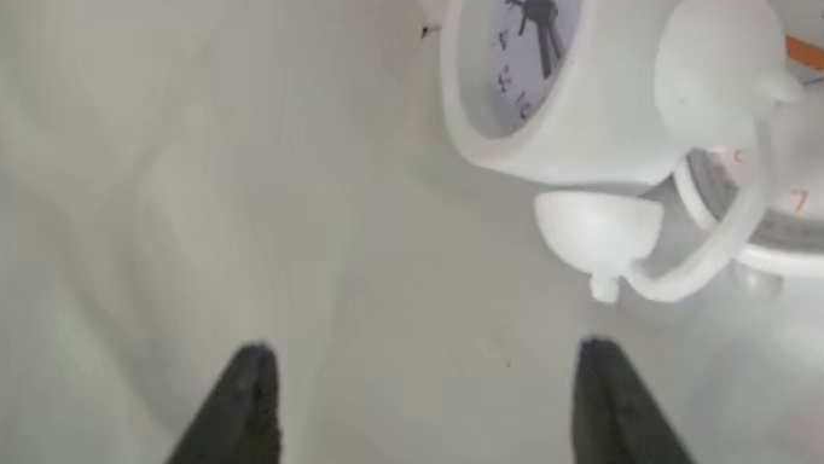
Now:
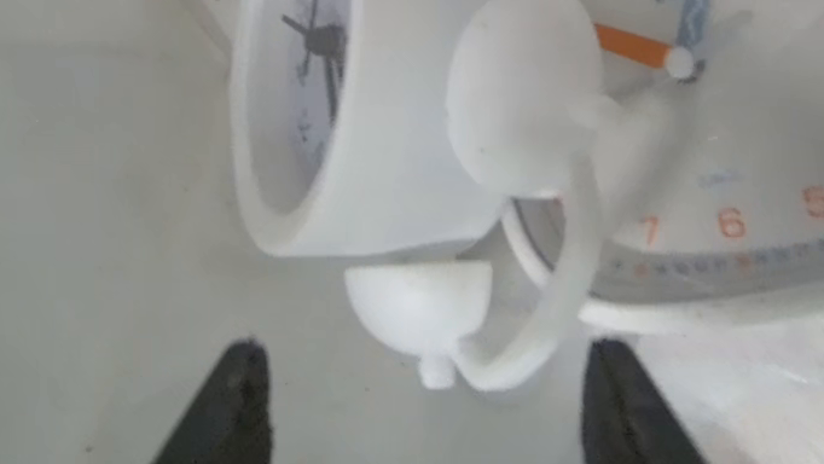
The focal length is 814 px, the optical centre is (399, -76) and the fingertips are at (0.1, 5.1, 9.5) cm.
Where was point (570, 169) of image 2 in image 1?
[755, 133]
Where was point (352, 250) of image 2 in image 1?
[549, 177]
